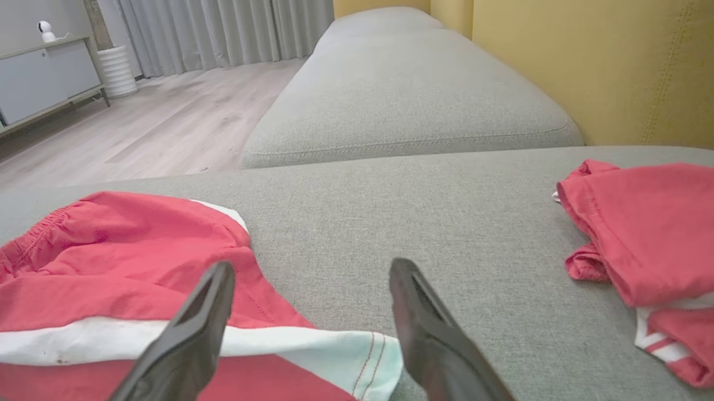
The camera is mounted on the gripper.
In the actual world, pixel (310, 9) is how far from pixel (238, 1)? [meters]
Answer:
0.64 m
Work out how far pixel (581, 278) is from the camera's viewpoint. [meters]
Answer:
0.24 m
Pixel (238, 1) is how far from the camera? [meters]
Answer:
3.41 m
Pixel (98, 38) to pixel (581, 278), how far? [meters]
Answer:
3.72 m
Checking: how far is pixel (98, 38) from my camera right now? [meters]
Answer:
2.94 m
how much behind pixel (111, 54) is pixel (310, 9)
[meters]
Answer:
0.57 m
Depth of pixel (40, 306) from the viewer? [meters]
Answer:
0.19 m
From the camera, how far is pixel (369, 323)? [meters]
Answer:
0.22 m
